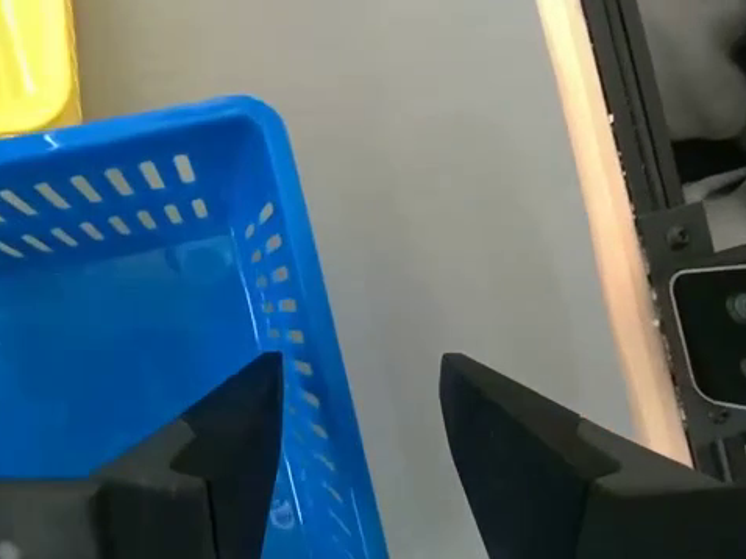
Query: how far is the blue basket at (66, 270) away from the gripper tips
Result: From the fingertips, the distance to the blue basket at (66, 270) comes to 11cm.
